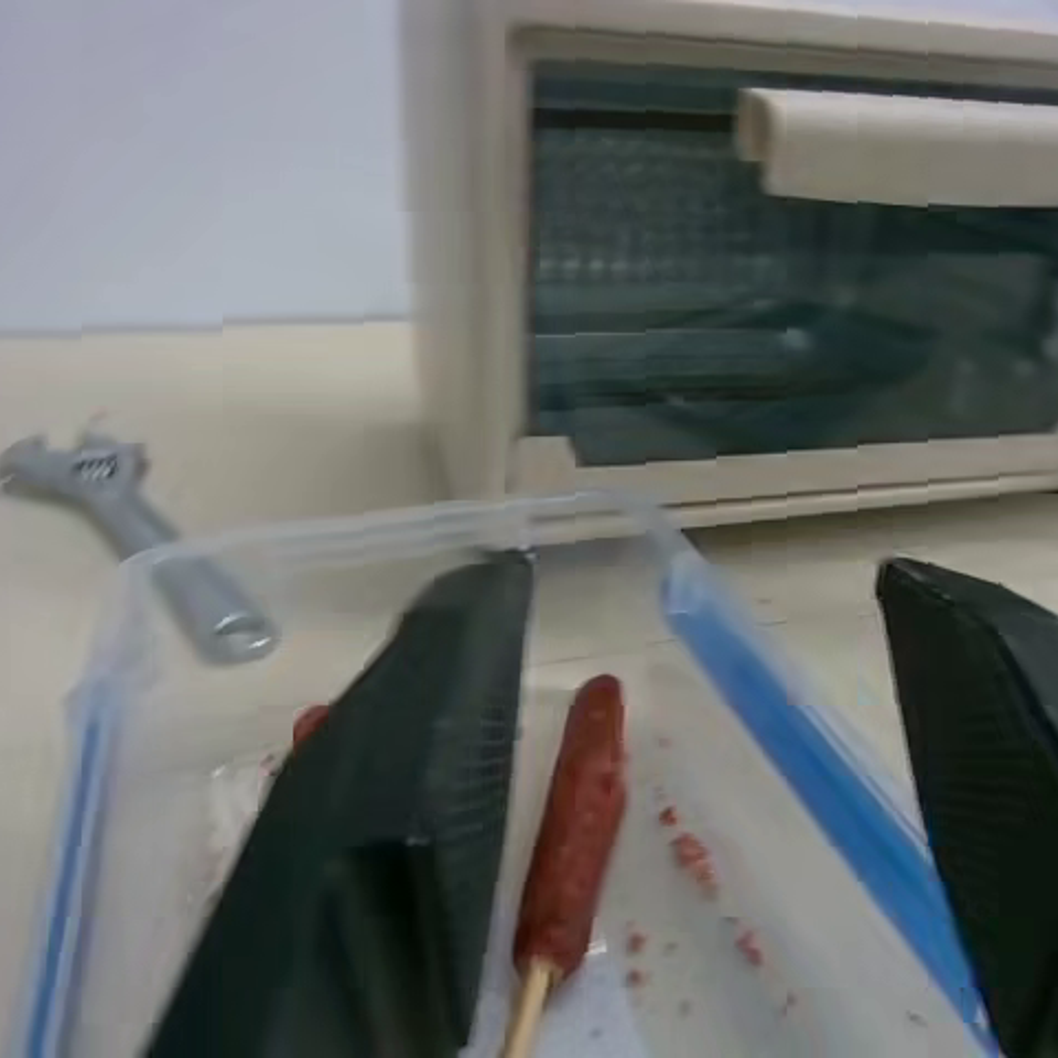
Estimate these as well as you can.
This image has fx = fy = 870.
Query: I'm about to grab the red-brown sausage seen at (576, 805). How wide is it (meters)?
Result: About 0.016m
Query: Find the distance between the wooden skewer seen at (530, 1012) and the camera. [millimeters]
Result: About 166mm
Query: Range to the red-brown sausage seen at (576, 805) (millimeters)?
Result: About 191mm
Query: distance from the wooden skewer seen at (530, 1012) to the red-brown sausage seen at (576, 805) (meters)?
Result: About 0.042m
